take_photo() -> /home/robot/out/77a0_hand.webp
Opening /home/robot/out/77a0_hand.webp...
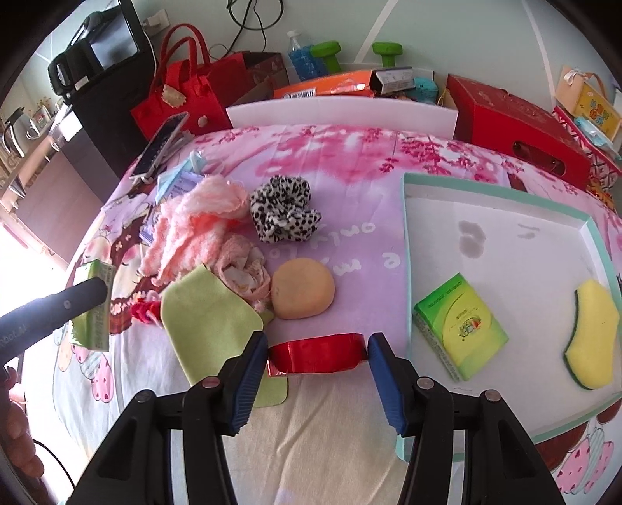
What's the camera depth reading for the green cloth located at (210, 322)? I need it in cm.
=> About 15.9cm.
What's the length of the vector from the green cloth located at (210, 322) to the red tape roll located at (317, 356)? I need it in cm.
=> About 9.1cm.
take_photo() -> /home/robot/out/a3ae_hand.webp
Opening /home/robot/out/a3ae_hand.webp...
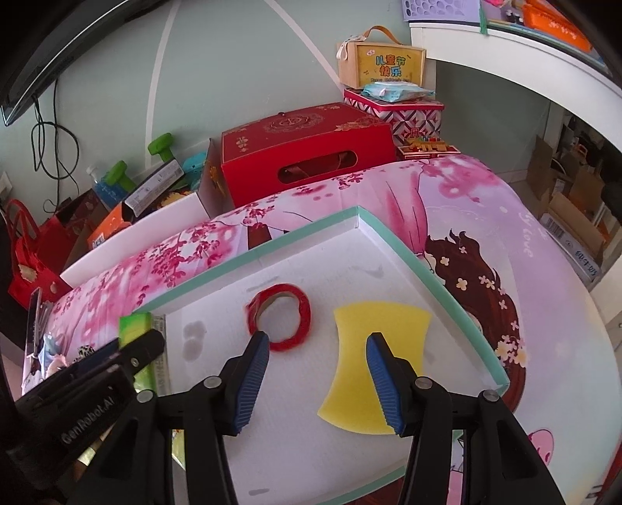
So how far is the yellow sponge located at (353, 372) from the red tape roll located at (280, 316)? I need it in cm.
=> About 8.9cm.
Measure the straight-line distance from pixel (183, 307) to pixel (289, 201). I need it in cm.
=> About 19.8cm.
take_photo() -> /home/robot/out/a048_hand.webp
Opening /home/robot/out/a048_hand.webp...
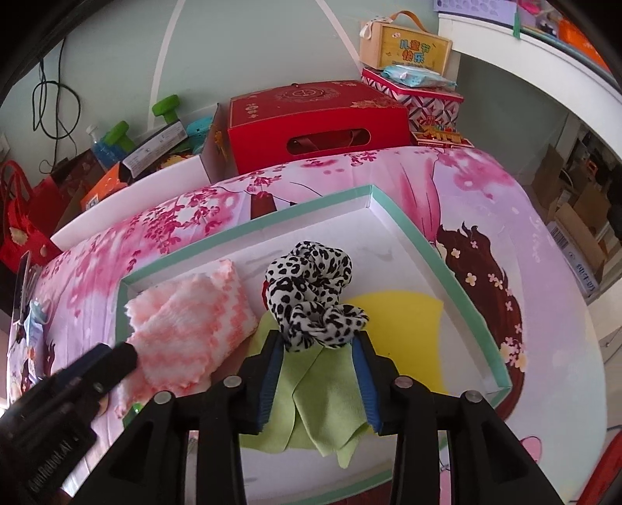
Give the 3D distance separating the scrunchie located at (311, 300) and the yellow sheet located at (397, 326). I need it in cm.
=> About 6.3cm.
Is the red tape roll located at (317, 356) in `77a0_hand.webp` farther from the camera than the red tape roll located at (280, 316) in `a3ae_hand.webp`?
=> No.
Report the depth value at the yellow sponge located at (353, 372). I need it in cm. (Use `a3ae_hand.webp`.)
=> About 16.5cm.
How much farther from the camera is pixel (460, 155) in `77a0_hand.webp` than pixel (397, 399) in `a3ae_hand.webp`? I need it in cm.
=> 18.3cm.
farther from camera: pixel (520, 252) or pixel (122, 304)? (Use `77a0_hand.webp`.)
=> Pixel (122, 304).
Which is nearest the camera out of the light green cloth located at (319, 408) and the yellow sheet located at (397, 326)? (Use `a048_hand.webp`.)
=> The light green cloth.
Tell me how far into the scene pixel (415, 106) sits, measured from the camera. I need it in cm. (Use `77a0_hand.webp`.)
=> About 27.5cm.
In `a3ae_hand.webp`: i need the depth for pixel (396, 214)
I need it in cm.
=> About 27.6cm.
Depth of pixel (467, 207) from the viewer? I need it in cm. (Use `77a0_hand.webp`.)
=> About 20.8cm.
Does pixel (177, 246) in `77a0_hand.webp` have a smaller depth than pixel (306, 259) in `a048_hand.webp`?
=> No.
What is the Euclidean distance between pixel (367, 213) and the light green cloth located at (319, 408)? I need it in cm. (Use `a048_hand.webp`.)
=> About 19.7cm.
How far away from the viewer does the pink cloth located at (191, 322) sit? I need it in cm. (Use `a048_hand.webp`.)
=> About 14.0cm.
